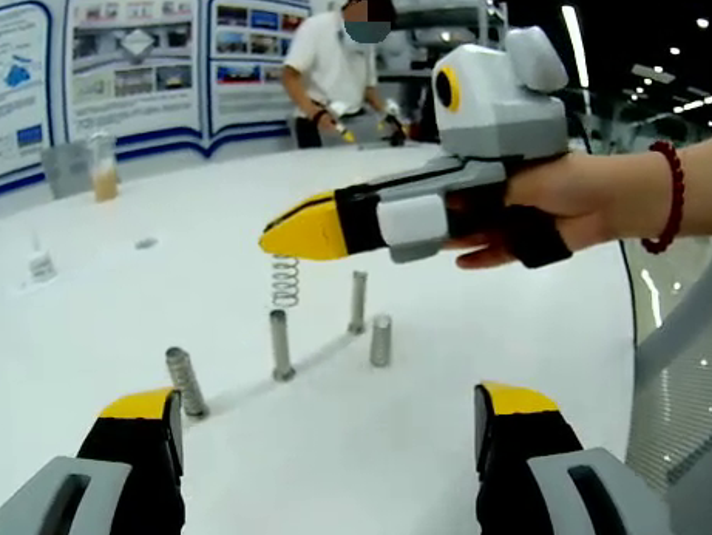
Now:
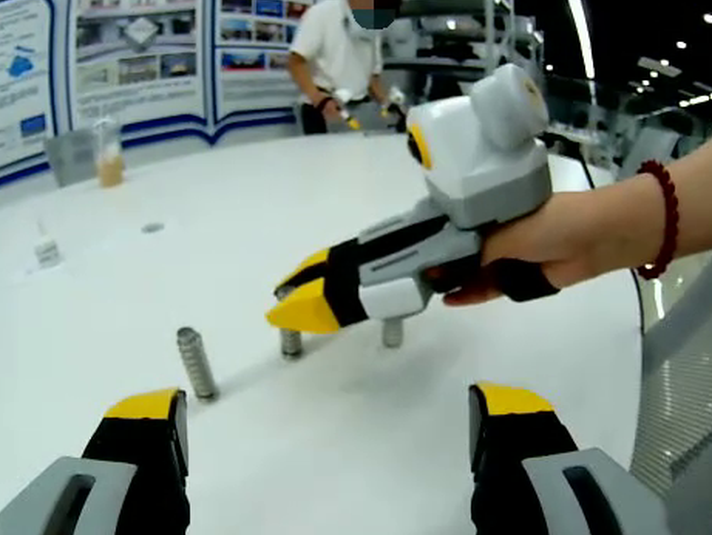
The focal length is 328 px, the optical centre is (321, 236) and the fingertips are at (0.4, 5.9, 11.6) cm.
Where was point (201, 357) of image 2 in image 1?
[190, 377]
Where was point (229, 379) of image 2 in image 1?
[219, 398]
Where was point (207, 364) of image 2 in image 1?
[196, 383]
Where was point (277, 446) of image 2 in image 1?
[268, 462]
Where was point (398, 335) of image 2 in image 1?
[387, 354]
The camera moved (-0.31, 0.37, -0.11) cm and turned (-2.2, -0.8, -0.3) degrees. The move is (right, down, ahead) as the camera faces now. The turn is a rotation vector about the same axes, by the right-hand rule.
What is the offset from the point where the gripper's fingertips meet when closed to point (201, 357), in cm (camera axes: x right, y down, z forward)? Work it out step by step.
Match in image 1: (190, 377)
Lens distortion: too large to triangulate
Estimated depth ≈ 17.8 cm
Right of the camera ≈ -7.2 cm
Down from the camera ≈ 7.3 cm
From the fingertips = (right, down, depth) − fingertips = (-7.2, 7.3, 17.8) − (0.4, 5.9, 11.6) = (-7.6, 1.4, 6.2) cm
Between the fingers? no
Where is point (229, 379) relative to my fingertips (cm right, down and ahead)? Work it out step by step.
Match in image 1: (219, 398)
Lens distortion: too large to triangulate
Estimated depth ≈ 20.9 cm
Right of the camera ≈ -6.5 cm
Down from the camera ≈ 10.1 cm
From the fingertips = (right, down, depth) − fingertips = (-6.5, 10.1, 20.9) − (0.4, 5.9, 11.6) = (-6.9, 4.2, 9.3) cm
Between the fingers? no
